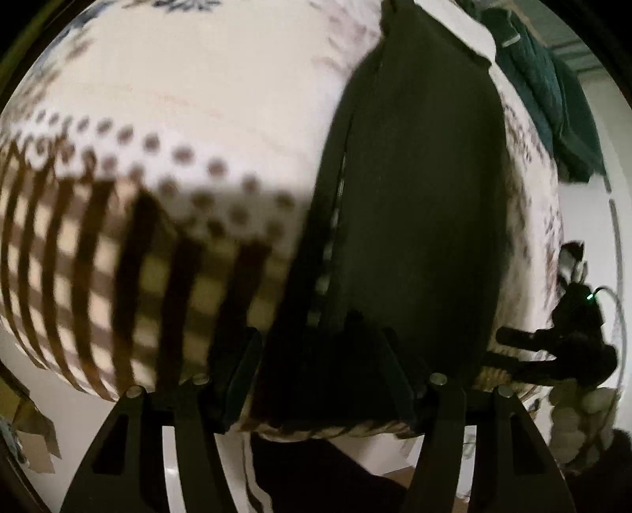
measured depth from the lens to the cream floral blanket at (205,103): 11.6 cm
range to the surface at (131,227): 10.2 cm
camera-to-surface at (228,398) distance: 7.3 cm
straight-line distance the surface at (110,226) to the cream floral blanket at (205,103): 9.5 cm
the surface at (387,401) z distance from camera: 16.6 cm
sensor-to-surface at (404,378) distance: 7.7 cm
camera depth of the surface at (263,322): 13.7 cm
